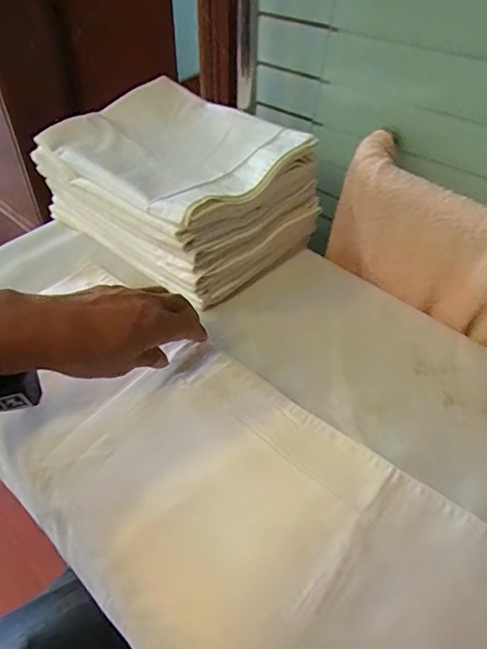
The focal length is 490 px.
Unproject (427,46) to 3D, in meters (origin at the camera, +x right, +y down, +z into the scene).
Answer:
(0.268, -0.405, 0.715)

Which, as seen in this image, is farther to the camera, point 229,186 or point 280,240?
point 280,240

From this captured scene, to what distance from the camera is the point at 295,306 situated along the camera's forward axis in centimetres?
55.3

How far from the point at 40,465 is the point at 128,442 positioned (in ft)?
0.247

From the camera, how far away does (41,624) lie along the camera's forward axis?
0.512 meters

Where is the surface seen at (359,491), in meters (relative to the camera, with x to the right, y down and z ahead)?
(0.094, 0.135, 0.397)

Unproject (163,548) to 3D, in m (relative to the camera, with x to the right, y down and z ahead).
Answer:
(-0.060, 0.168, 0.369)

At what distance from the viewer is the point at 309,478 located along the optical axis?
403 mm

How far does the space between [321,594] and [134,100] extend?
60.7 cm

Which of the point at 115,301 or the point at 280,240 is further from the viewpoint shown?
the point at 280,240

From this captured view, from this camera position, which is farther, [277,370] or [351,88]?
[351,88]

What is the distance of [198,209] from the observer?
18.17 inches

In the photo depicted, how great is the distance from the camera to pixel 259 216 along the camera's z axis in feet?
1.763

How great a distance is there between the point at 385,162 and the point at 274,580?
1.321 feet

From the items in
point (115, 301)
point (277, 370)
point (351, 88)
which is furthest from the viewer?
point (351, 88)

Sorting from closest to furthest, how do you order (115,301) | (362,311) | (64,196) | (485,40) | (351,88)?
1. (115,301)
2. (362,311)
3. (64,196)
4. (351,88)
5. (485,40)

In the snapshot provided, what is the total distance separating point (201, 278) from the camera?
1.656 ft

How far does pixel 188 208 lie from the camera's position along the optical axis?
0.455 meters

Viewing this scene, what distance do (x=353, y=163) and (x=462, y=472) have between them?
328mm

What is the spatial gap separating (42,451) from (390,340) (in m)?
0.355

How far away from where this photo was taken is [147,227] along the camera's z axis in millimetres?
504

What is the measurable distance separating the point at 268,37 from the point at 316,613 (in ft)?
1.956

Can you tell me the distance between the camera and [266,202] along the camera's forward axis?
0.542m
